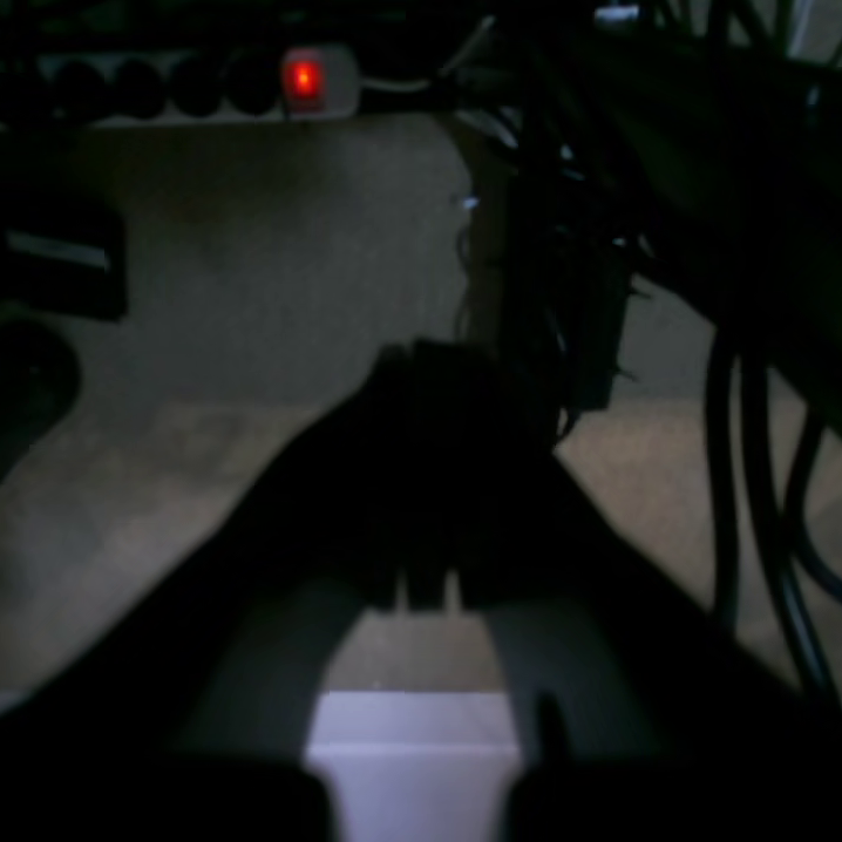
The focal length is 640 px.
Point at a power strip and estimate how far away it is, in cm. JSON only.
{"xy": [205, 85], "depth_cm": 46.8}
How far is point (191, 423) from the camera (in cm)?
77.6
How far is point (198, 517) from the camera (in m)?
0.863
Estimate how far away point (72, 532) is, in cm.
88.2
